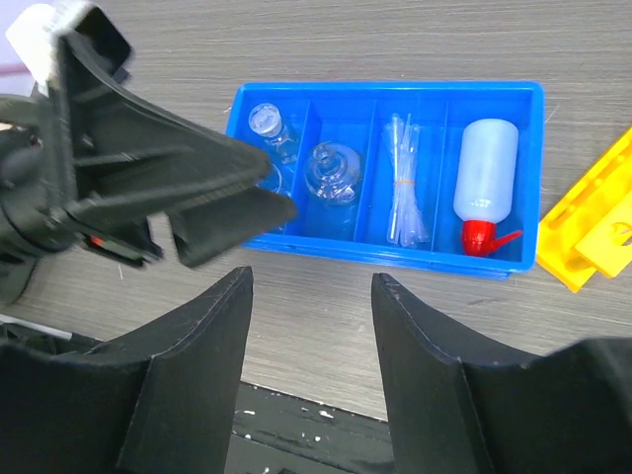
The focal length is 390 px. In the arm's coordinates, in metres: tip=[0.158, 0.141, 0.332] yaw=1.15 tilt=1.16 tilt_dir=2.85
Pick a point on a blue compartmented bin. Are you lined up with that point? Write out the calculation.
Blue compartmented bin: pixel (346, 113)
Where the gripper would land if it went straight down: (390, 322)
Gap right in the picture ≈ -0.042 m
Gap up in the picture ≈ 0.258 m
Picture right, in the arm's axes = (cos(yaw), sin(yaw)) = (cos(1.15), sin(1.15)) = (0.408, 0.913)
Picture up, in the arm's axes = (-sin(yaw), cos(yaw)) = (-0.913, 0.408)
Move = gap right · picture right + gap up · picture up = -0.042 · (0.408, 0.913) + 0.258 · (-0.913, 0.408) = (-0.253, 0.067) m
Goal = tip + move = (0.158, 0.141) + (-0.253, 0.067) = (-0.095, 0.208) m
Distance to move = √((-0.253)² + 0.067²) = 0.262 m
Lined up (within 0.02 m)? 0.262 ≥ 0.02, so no
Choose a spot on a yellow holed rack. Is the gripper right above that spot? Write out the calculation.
Yellow holed rack: pixel (597, 247)
Where the gripper would land if it went straight down: (390, 322)
Gap right in the picture ≈ 0.191 m
Gap up in the picture ≈ 0.059 m
Picture right, in the arm's axes = (cos(yaw), sin(yaw)) = (cos(1.15), sin(1.15)) = (0.408, 0.913)
Picture up, in the arm's axes = (-sin(yaw), cos(yaw)) = (-0.913, 0.408)
Move = gap right · picture right + gap up · picture up = 0.191 · (0.408, 0.913) + 0.059 · (-0.913, 0.408) = (0.024, 0.198) m
Goal = tip + move = (0.158, 0.141) + (0.024, 0.198) = (0.182, 0.339) m
Distance to move = √(0.024² + 0.198²) = 0.199 m
Lined up (within 0.02 m)? 0.199 ≥ 0.02, so no
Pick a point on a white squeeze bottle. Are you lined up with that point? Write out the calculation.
White squeeze bottle: pixel (484, 193)
Where the gripper would land if it went straight down: (390, 322)
Gap right in the picture ≈ 0.108 m
Gap up in the picture ≈ 0.129 m
Picture right, in the arm's axes = (cos(yaw), sin(yaw)) = (cos(1.15), sin(1.15)) = (0.408, 0.913)
Picture up, in the arm's axes = (-sin(yaw), cos(yaw)) = (-0.913, 0.408)
Move = gap right · picture right + gap up · picture up = 0.108 · (0.408, 0.913) + 0.129 · (-0.913, 0.408) = (-0.074, 0.151) m
Goal = tip + move = (0.158, 0.141) + (-0.074, 0.151) = (0.084, 0.292) m
Distance to move = √((-0.074)² + 0.151²) = 0.168 m
Lined up (within 0.02 m)? 0.168 ≥ 0.02, so no
